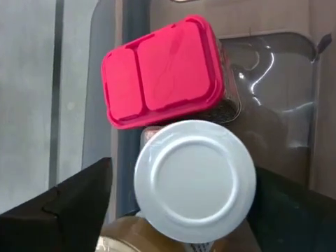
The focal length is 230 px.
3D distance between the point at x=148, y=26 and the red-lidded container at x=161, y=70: 4.8 inches.
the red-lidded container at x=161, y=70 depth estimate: 4.4 inches.
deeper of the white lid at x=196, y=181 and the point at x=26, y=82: The point at x=26, y=82.
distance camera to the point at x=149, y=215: 3.3 inches.
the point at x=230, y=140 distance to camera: 3.3 inches.
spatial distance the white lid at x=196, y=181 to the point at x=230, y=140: 0.8 inches.
